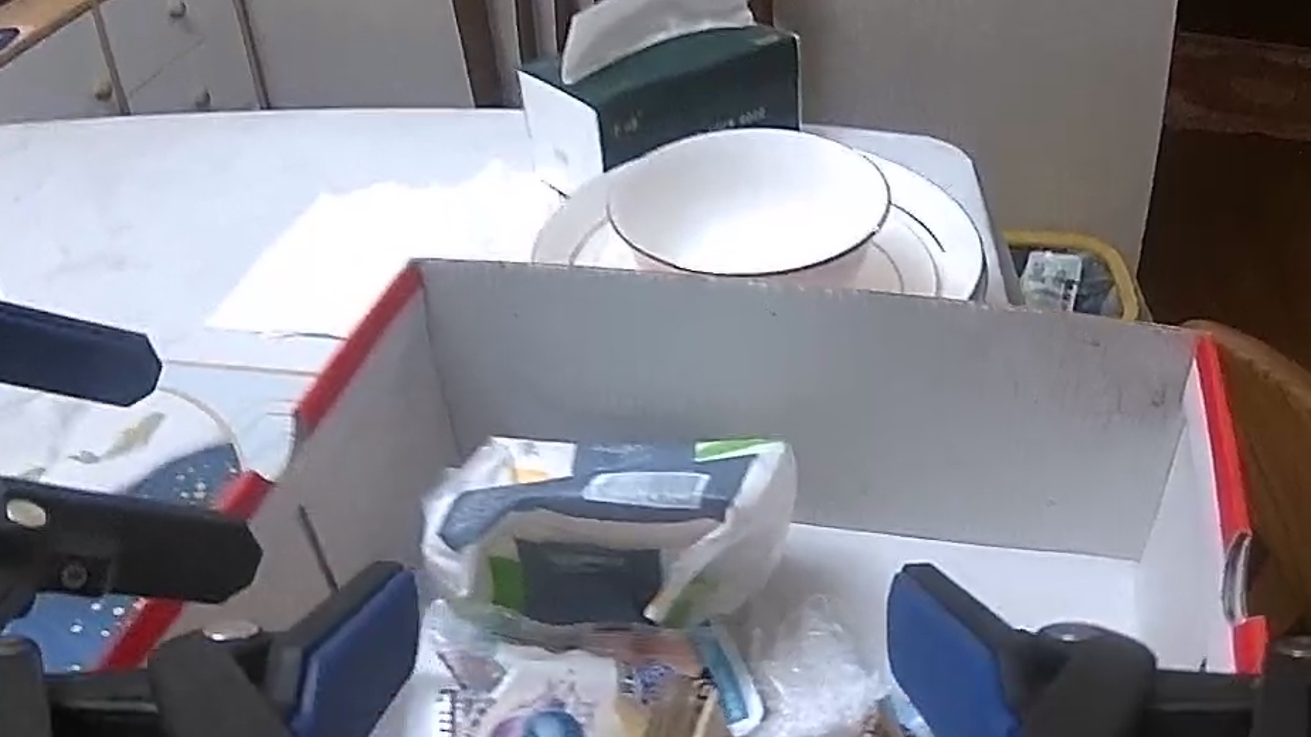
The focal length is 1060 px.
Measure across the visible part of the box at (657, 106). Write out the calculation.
True span ≈ 16.5 cm
Opposite edges: (529, 130), (798, 81)
Apparent span = √((798 - 529)² + (130 - 81)²) = 273 px
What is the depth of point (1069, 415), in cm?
33.7
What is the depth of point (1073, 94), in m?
1.286
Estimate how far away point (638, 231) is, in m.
0.443
